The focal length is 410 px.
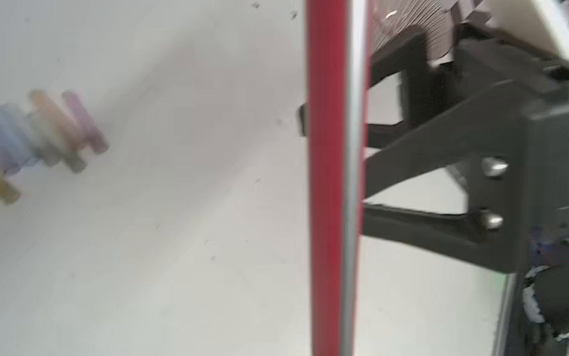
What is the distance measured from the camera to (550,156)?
0.133 metres

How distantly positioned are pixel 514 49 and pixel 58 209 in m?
0.287

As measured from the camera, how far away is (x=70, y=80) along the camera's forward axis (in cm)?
33.0

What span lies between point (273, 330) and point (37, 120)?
225 millimetres

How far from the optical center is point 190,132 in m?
0.355

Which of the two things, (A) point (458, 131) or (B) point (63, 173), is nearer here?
(A) point (458, 131)

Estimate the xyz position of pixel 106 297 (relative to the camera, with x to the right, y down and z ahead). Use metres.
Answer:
(-0.116, 0.074, 0.283)

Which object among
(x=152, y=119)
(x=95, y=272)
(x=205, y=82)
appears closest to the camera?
(x=95, y=272)

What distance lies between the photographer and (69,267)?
0.922 feet

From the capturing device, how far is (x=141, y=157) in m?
0.329

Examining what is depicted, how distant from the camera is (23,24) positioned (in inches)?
13.09

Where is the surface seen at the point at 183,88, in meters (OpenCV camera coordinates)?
(-0.086, -0.073, 0.368)

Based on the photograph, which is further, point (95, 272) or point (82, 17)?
point (82, 17)

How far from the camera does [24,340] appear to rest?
258mm

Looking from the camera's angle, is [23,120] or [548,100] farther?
[23,120]

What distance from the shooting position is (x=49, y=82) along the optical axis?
1.059ft

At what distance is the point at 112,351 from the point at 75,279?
0.162 feet

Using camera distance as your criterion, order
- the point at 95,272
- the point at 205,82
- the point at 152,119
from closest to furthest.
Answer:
the point at 95,272 → the point at 152,119 → the point at 205,82

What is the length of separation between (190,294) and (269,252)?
70 mm

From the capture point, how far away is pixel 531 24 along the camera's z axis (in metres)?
0.157

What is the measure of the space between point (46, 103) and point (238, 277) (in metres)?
0.187

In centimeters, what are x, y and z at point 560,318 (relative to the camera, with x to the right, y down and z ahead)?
(26.5, 12.5, 38.4)
